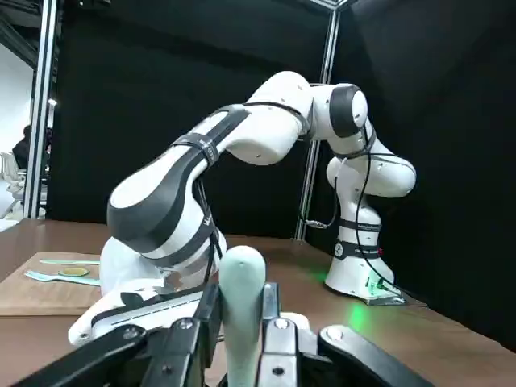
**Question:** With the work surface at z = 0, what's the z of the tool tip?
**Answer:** To bring its tips level with the work surface, the hand must descend 23.9 centimetres.

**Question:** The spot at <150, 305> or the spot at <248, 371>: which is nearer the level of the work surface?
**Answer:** The one that's lower is the spot at <150, 305>.

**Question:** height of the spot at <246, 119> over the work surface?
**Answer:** The spot at <246, 119> is 38.5 centimetres above the work surface.

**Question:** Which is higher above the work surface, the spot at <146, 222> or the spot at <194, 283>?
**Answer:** The one that's higher is the spot at <146, 222>.

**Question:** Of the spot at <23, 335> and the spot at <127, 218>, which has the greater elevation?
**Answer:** The one that's higher is the spot at <127, 218>.

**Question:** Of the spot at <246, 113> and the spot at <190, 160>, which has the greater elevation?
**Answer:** Of the spot at <246, 113> and the spot at <190, 160>, the spot at <246, 113> is higher.

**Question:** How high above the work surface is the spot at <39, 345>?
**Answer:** Relative to the work surface, the height of the spot at <39, 345> is 0.0 centimetres.

